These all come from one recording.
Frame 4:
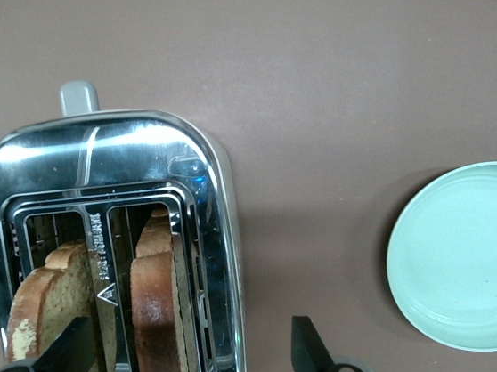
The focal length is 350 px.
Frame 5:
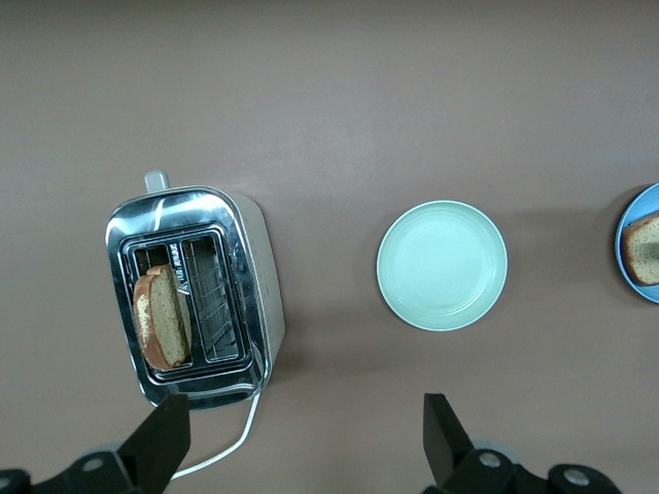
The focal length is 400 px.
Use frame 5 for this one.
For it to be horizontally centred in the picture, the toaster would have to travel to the right.
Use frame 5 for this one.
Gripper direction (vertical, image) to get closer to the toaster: up.
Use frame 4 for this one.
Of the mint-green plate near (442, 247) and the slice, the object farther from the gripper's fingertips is the mint-green plate.
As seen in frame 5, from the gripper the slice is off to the left.
